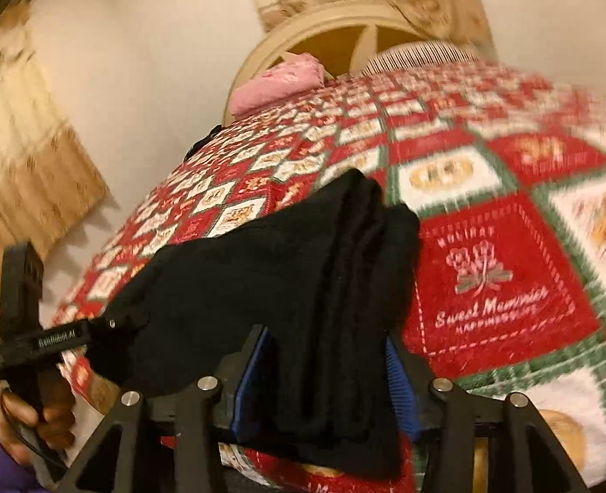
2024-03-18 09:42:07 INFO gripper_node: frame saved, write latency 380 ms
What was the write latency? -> The write latency was 380 ms.
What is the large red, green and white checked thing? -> A patchwork-style bedspread
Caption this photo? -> A gripper holds a black cloth beside a bed with a festive patchwork cover.
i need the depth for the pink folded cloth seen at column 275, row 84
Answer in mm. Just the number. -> 1333
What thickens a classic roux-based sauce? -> Flour cooked in fat
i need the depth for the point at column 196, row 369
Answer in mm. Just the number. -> 146
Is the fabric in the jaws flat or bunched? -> It is bunched into folds between the jaws.
